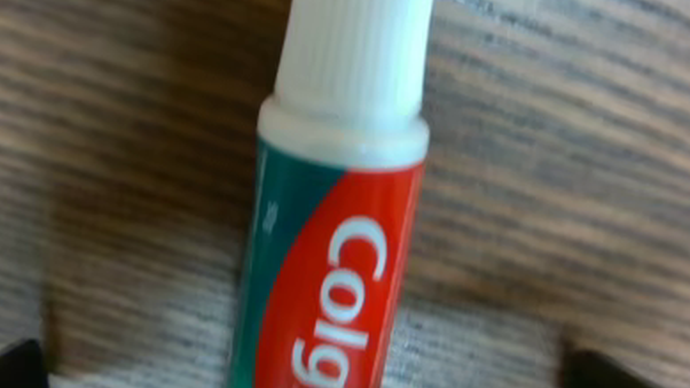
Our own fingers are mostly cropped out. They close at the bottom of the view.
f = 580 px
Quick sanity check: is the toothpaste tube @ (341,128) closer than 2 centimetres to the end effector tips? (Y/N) N.
